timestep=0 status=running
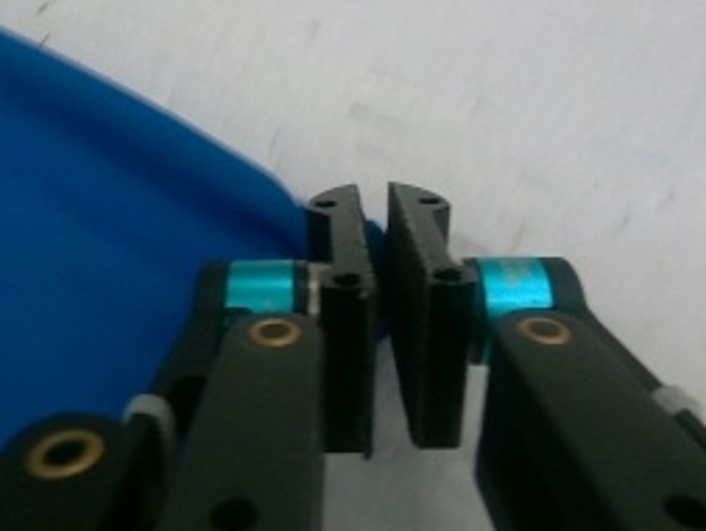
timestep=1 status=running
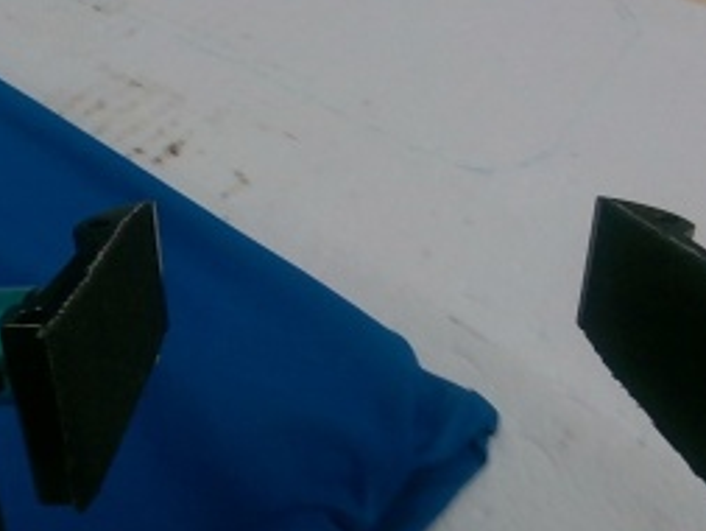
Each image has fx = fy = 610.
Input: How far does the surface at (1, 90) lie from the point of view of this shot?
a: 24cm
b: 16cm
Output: a
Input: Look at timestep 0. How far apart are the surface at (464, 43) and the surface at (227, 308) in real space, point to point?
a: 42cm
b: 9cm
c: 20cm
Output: b
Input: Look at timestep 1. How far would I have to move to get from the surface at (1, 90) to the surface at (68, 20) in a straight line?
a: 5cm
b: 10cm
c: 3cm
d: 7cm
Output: d
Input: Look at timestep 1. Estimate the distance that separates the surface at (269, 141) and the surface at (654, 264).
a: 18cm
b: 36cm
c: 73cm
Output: a
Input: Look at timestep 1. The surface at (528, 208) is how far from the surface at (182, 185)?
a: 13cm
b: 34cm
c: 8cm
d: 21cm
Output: a
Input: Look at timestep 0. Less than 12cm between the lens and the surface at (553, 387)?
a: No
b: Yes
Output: b
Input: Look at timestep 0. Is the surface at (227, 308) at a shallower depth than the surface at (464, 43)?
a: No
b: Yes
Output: b
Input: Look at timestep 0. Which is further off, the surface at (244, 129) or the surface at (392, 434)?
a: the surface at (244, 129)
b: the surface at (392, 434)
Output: a
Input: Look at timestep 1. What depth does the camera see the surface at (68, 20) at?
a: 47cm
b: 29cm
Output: b
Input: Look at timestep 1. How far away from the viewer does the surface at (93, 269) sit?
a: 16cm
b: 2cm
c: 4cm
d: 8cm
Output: d
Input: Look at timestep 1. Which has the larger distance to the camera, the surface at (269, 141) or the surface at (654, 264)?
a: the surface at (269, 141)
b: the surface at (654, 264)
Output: a
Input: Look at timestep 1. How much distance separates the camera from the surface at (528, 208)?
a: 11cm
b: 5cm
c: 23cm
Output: c
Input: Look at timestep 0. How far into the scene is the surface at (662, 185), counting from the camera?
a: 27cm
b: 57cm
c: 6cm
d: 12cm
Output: d
